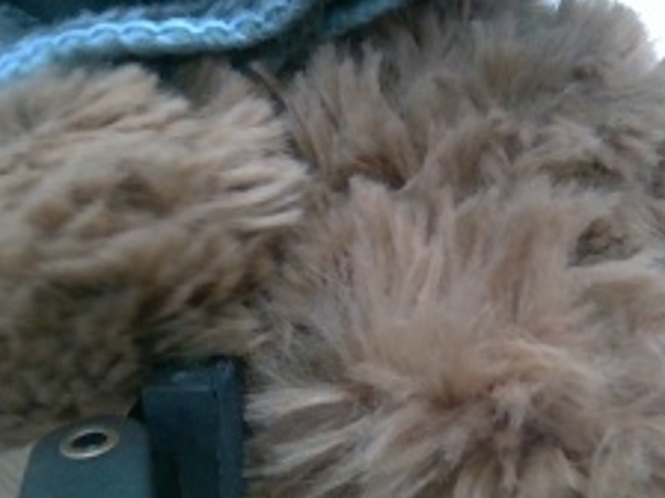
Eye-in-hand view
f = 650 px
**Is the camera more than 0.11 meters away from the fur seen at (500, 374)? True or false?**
false

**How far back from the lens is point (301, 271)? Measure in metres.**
The camera is separated from point (301, 271) by 0.079 meters.

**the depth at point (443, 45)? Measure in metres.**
The estimated depth of point (443, 45) from the camera is 0.088 meters.

